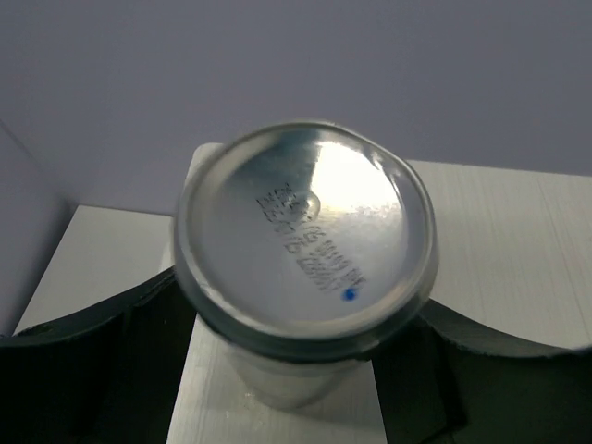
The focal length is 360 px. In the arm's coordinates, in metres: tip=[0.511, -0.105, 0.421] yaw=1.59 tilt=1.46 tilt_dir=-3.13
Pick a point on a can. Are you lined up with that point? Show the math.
Can: pixel (307, 245)
Going straight down, the gripper lands at: (280, 267)
Offset right in the picture ≈ 0.006 m
Offset up in the picture ≈ -0.023 m (measured in the arm's xy plane; from this camera angle, the point appears above the landing spot)
Picture right, in the arm's axes = (cos(yaw), sin(yaw)) = (cos(1.59), sin(1.59)) = (-0.019, 1.000)
Picture up, in the arm's axes = (-sin(yaw), cos(yaw)) = (-1.000, -0.019)
Move = offset right * picture right + offset up * picture up = 0.006 * (-0.019, 1.000) + (-0.023) * (-1.000, -0.019) = (0.023, 0.006) m
Target = tip + move = (0.511, -0.105) + (0.023, 0.006) = (0.534, -0.099) m
Length of the move = sqrt(0.023^2 + 0.006^2) = 0.024 m
Lined up (within 0.02 m)? 0.024 >= 0.02, so no
